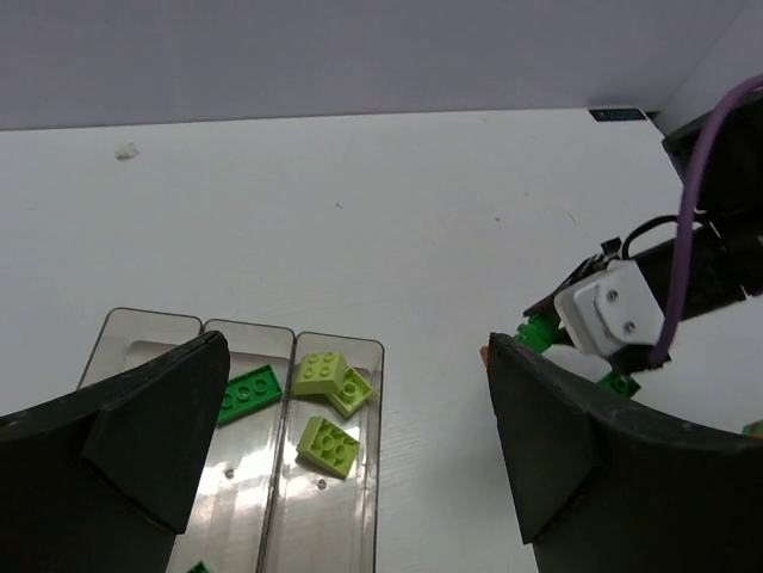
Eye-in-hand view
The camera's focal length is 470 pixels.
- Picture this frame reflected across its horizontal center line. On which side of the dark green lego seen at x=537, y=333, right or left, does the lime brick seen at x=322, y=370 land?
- Left
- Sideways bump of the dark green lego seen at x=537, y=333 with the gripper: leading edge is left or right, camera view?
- Right
